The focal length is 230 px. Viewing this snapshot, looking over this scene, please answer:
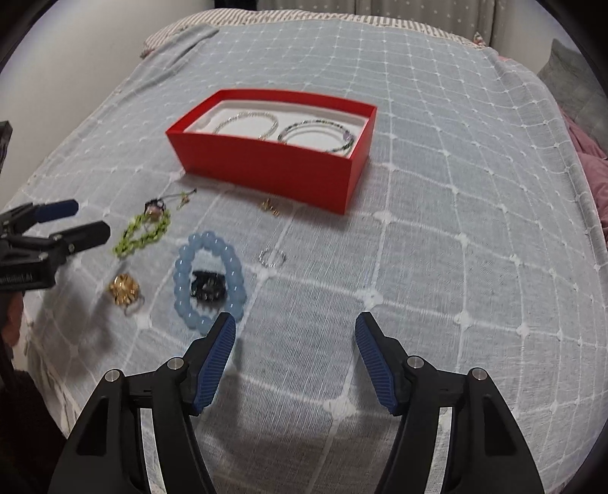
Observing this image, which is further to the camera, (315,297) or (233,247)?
(233,247)

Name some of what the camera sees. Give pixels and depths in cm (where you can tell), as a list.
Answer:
- grey pillow (573, 83)
- green bead bracelet (145, 237)
- striped sheet (304, 16)
- red box (265, 167): 17.5 cm
- gold brooch (124, 288): 14.5 cm
- light blue bead bracelet (235, 281)

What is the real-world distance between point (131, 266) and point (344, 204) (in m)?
0.188

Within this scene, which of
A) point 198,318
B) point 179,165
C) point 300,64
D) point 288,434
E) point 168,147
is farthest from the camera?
point 300,64

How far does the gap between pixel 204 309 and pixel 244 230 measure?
69mm

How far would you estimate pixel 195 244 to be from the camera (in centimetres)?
17.4

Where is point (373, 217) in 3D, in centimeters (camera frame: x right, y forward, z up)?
(6.3, 18.2, 3.1)

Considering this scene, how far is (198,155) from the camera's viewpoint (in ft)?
0.630

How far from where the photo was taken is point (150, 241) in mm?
178

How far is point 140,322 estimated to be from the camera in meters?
0.142

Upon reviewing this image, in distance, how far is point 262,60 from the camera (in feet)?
1.590

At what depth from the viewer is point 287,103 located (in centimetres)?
20.4

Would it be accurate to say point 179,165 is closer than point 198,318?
No

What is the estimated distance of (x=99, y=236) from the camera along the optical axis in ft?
0.411

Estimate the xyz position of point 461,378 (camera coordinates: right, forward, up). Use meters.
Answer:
(0.063, 0.064, -0.047)

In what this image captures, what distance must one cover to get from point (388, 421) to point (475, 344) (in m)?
0.083

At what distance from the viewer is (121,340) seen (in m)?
0.133

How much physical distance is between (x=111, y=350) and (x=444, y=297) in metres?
0.257
